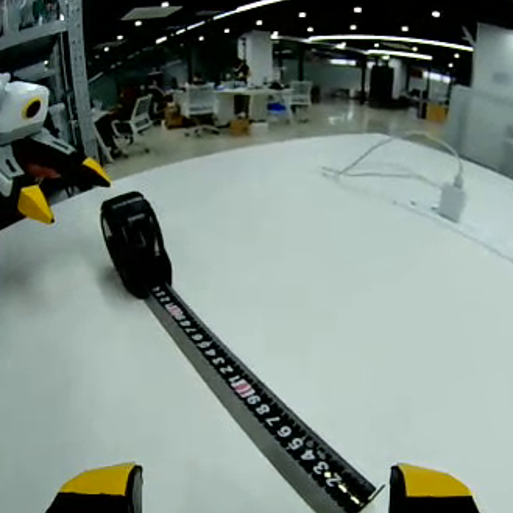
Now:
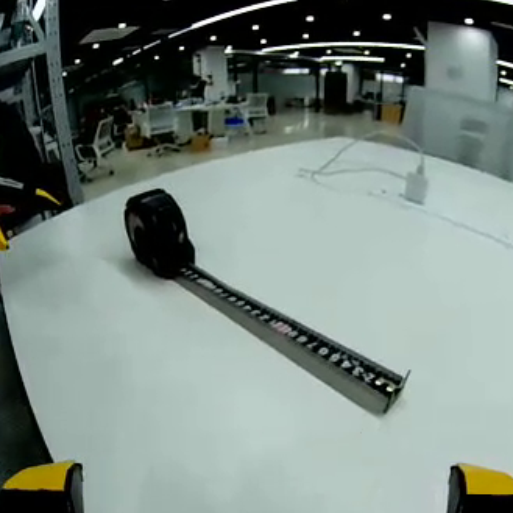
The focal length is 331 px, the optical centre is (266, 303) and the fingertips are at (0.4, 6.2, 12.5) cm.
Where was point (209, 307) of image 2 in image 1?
[170, 343]
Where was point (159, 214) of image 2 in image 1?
[128, 225]
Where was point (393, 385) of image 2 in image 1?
[361, 497]
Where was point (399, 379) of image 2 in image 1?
[371, 489]
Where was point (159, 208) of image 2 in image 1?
[130, 217]
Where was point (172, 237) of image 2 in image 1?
[145, 251]
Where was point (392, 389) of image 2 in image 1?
[358, 500]
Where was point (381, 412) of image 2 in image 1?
out of view
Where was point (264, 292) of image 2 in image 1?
[242, 321]
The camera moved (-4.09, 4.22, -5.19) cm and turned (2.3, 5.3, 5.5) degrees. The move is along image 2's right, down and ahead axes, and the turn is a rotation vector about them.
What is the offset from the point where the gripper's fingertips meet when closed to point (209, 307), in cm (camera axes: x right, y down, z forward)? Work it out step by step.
Same point in image 1: (170, 343)
Lens distortion: small
With the camera's turn undone = (170, 343) rotated by (-2.3, -5.3, -5.5) degrees = (140, 369)
Parallax in x = 140 - 209 = -69 px
Pixels from centre = 140 - 266 = -126 px
Depth = (focal length × move right - pixels from centre × move ahead) / parallax = (331 × (-4.09) - (-126) × (-5.19)) / (-69) = (-1353.79 - 653.94) / (-69) = -2007.73 / (-69) = 29.1 cm
Right of the camera = (x - centre x) × depth / focal length = (209 - 266) × 29.1 / 331 = -5.0 cm
Down from the camera = (y - centre y) × depth / focal length = (307 - 303) × 29.1 / 331 = 0.4 cm
Offset = (right, down, depth) - fingertips = (-5.0, 0.4, 29.1) - (0.4, 6.2, 12.5) = (-5.4, -5.8, 16.6) cm
If I closed now, would that point be between the fingertips? no
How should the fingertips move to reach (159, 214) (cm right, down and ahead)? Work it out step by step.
Same point in image 1: (128, 225)
Lens distortion: noticeable, but triangulation still works here
With the camera's turn undone = (128, 225) rotated by (-2.3, -5.3, -5.5) degrees = (85, 251)
Parallax in x = 85 - 159 = -74 px
Pixels from centre = 85 - 266 = -181 px
Depth = (focal length × move right - pixels from centre × move ahead) / parallax = (331 × (-4.09) - (-181) × (-5.19)) / (-74) = (-1353.79 - 939.39) / (-74) = -2293.18 / (-74) = 31.0 cm
Right of the camera ≈ -10.6 cm
Down from the camera ≈ -8.9 cm
Offset = (right, down, depth) - fingertips = (-10.6, -8.9, 31.0) - (0.4, 6.2, 12.5) = (-11.0, -15.1, 18.5) cm
If I closed now, would that point be between the fingertips? no
